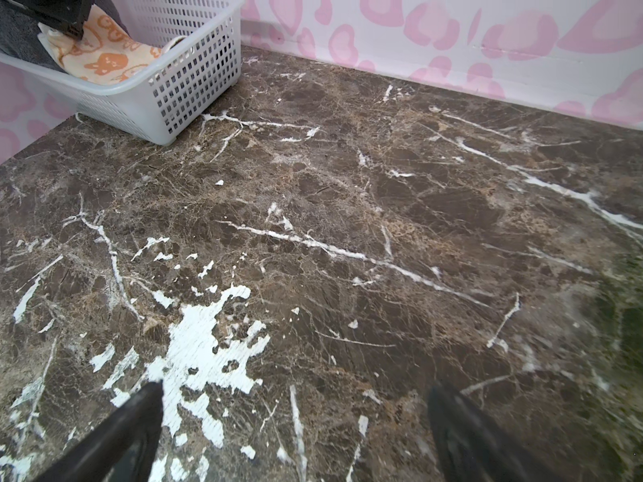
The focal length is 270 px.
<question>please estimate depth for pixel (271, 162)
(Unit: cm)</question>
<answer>It's 34.8cm away.</answer>
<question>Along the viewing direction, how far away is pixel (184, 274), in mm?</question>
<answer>Somewhere near 268mm.</answer>
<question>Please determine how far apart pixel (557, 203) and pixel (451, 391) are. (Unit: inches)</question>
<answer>The distance is about 11.4in.</answer>
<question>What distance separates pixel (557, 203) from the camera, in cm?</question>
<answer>Somewhere near 29.2cm.</answer>
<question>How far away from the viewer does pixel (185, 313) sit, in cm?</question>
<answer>Depth: 24.7cm.</answer>
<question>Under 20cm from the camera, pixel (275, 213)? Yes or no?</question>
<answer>no</answer>
